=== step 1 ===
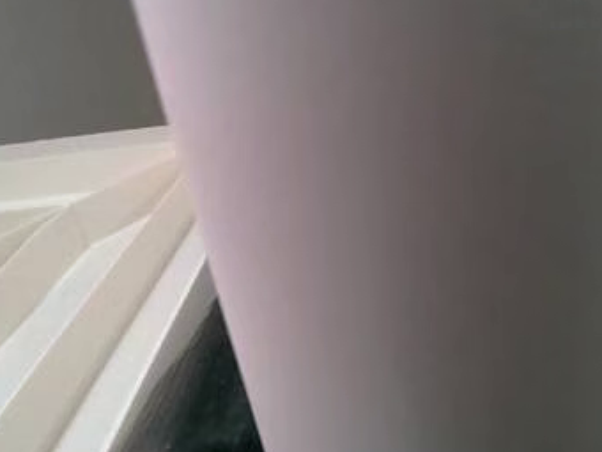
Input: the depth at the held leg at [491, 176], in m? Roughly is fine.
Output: 0.05m.
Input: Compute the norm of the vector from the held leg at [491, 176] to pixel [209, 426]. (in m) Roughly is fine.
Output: 0.03m.
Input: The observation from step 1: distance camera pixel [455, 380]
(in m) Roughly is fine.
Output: 0.05m.
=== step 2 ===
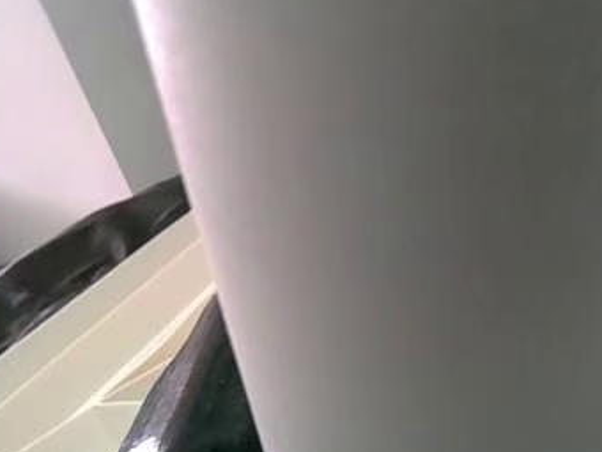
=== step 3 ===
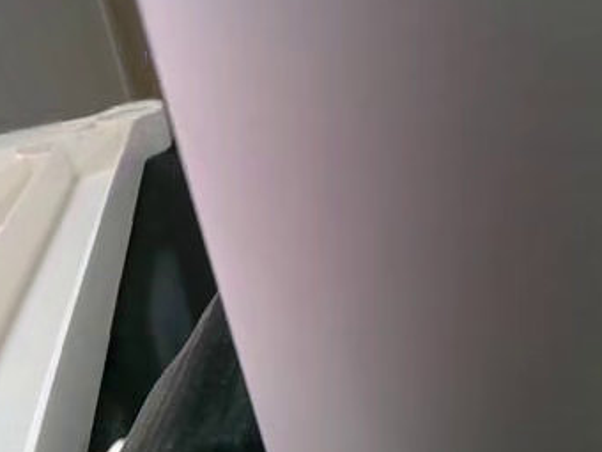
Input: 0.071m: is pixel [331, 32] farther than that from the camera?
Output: No.
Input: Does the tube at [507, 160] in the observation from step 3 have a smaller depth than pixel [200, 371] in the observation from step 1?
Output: Yes.
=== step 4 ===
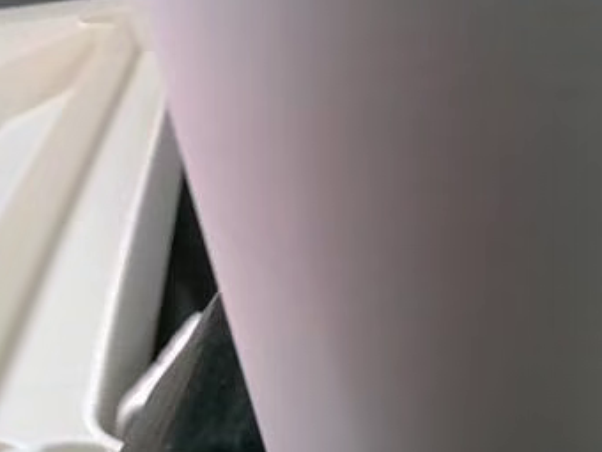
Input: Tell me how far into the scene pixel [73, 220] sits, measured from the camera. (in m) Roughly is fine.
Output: 0.36m.
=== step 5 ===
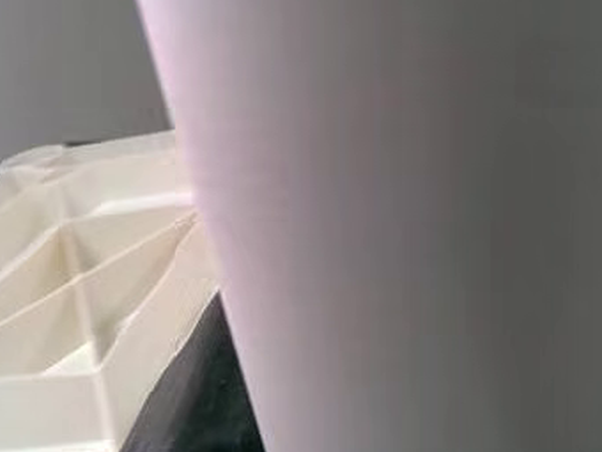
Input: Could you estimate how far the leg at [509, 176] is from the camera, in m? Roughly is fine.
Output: 0.04m.
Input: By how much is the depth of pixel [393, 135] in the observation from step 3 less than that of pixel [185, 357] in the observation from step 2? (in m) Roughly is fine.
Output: 0.03m.
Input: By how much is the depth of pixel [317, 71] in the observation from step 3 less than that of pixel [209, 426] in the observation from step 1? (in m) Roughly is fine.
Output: 0.02m.
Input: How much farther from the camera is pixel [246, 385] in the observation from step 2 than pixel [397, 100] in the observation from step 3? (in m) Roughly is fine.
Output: 0.02m.
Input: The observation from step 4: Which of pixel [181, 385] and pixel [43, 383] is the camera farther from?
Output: Pixel [43, 383].
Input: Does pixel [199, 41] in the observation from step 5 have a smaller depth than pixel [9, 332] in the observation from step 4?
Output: Yes.
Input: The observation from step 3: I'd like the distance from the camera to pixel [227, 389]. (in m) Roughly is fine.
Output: 0.07m.
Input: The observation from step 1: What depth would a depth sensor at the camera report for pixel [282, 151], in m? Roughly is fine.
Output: 0.05m.
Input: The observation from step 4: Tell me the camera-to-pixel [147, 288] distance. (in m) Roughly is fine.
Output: 0.31m.
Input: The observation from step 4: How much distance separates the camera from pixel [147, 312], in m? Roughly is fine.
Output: 0.30m.
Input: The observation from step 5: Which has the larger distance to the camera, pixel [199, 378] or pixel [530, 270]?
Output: Pixel [199, 378].
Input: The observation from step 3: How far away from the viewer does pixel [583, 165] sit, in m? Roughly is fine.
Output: 0.04m.
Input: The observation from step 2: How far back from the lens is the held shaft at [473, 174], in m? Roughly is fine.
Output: 0.05m.
